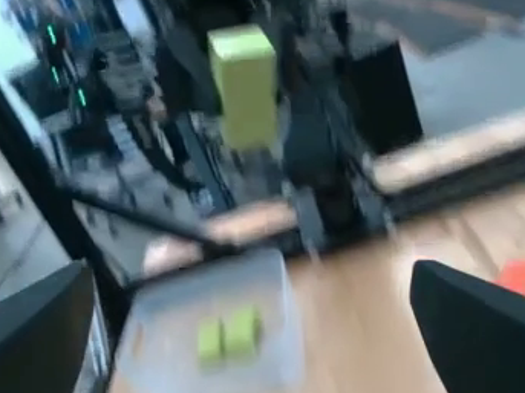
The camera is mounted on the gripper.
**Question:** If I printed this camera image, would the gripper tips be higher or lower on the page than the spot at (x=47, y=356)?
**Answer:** higher

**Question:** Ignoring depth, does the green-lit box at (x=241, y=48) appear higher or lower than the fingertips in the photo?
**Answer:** higher

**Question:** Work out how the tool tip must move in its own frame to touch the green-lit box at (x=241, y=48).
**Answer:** 0.003 m right, 0.037 m up and 0.177 m forward

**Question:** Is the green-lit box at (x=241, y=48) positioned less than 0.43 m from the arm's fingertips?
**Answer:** yes

